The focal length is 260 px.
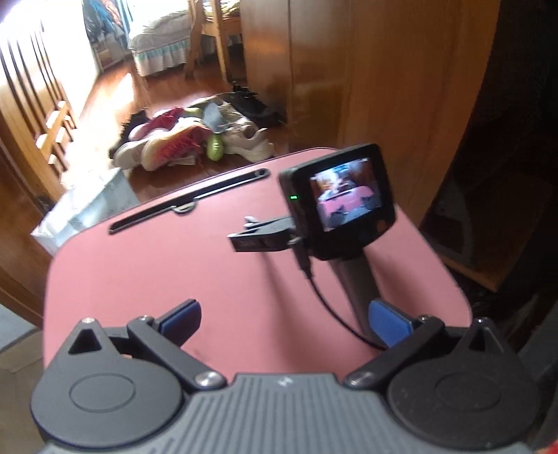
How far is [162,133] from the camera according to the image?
2.854ft

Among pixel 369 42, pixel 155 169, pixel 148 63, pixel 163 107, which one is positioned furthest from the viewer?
pixel 148 63

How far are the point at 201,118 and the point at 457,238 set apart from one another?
0.988 meters

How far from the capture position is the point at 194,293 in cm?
33.5

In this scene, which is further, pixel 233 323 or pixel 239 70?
pixel 239 70

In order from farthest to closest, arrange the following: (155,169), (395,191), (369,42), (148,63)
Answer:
1. (148,63)
2. (155,169)
3. (395,191)
4. (369,42)

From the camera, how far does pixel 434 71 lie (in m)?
0.242

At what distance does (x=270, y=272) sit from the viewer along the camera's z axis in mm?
350

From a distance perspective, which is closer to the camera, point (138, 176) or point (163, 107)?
point (138, 176)

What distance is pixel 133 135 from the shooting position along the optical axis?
868mm

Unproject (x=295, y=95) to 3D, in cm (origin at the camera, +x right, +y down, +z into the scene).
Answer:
(3.0, -40.4, 64.3)

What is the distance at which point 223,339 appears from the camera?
29.9cm

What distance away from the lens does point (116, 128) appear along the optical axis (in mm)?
1160

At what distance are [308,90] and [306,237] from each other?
53.3 centimetres

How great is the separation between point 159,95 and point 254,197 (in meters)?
1.525

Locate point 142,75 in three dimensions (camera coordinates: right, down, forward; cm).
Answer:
(-119.9, -138.3, 161.0)

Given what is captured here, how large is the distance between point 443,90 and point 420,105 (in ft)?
0.158

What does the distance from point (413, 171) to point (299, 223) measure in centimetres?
27.5

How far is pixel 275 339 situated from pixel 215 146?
2.462ft

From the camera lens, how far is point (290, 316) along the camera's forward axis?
314mm

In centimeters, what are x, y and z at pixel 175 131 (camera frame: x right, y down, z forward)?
(-40.7, -40.5, 84.3)

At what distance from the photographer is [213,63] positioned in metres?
1.582

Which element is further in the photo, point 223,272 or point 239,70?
point 239,70
